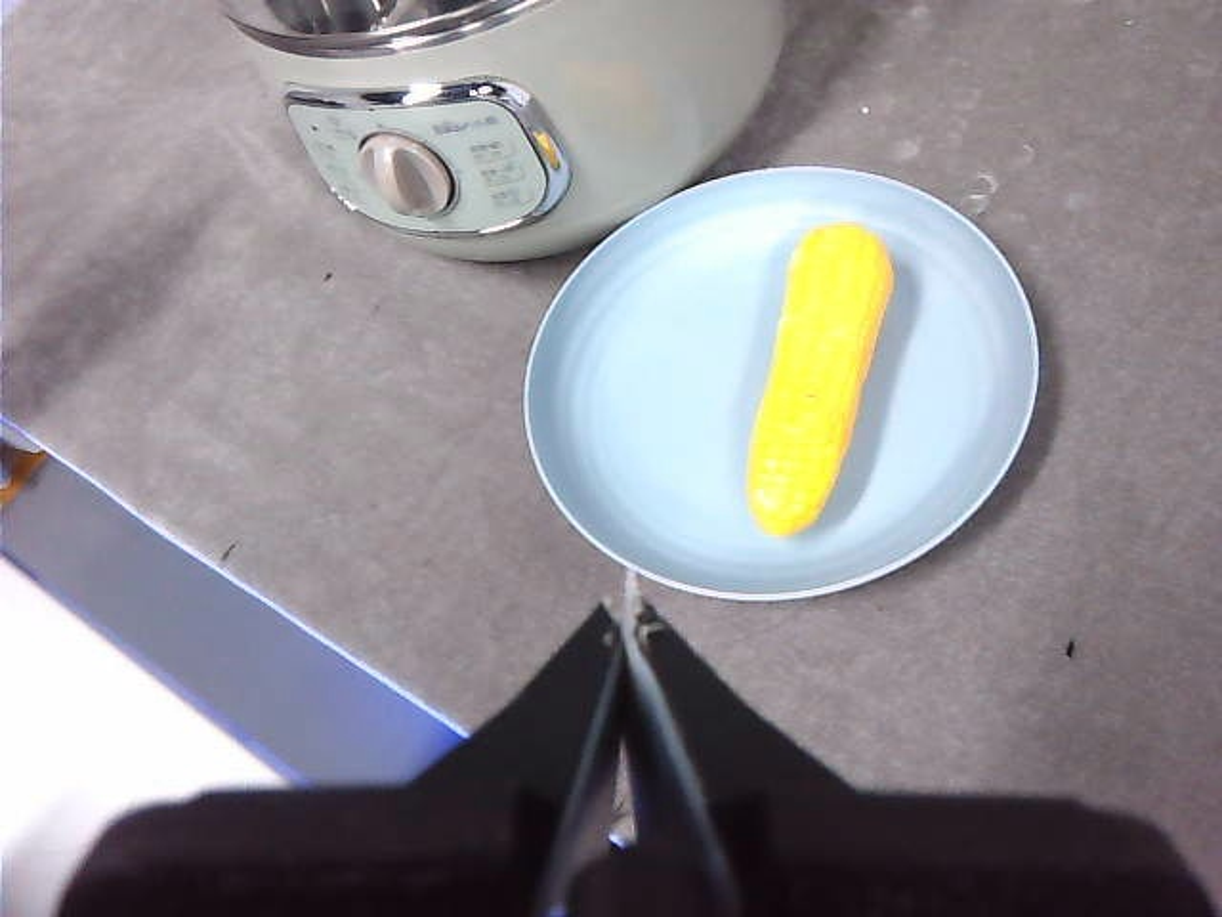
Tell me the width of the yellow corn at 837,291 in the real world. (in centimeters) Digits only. 3.4
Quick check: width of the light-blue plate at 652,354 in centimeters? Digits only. 19.9
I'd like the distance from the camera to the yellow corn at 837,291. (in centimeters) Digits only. 32.9
